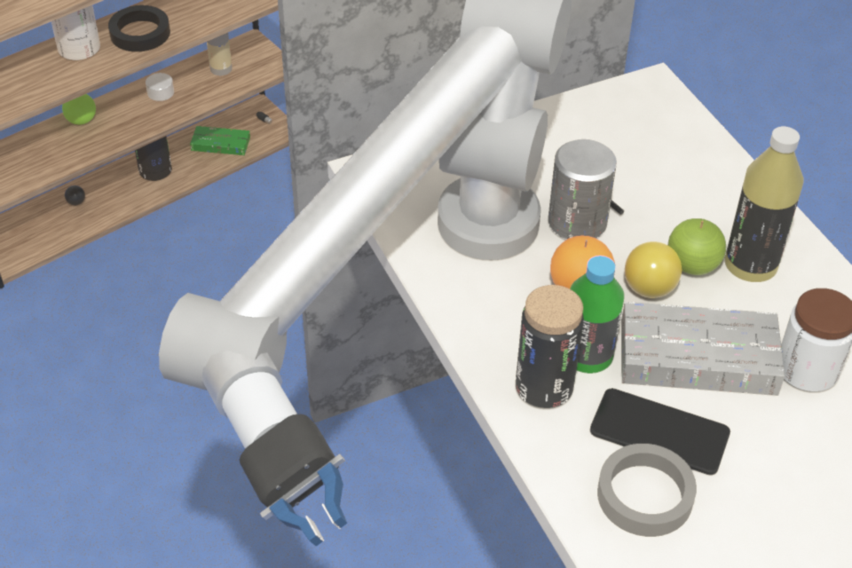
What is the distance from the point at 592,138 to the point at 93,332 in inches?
42.84

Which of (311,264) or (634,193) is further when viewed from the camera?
(634,193)

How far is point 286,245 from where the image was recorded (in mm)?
1455

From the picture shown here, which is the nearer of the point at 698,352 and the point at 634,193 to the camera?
the point at 698,352

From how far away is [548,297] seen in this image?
4.714 ft

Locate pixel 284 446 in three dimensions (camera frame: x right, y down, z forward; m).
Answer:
(-0.137, 0.158, 1.328)

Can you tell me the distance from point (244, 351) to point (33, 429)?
105.6cm

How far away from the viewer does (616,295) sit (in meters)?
1.48

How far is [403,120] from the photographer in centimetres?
149.2

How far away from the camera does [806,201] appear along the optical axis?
2.74m

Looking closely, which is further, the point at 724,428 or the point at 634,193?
the point at 634,193

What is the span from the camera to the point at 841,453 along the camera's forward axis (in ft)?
4.85

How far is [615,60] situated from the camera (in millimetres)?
2048

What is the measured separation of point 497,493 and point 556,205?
29.04 inches

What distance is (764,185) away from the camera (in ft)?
5.06

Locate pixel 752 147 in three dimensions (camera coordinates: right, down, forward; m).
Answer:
(0.677, -0.283, 2.845)

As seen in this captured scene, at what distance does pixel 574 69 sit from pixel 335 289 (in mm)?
497
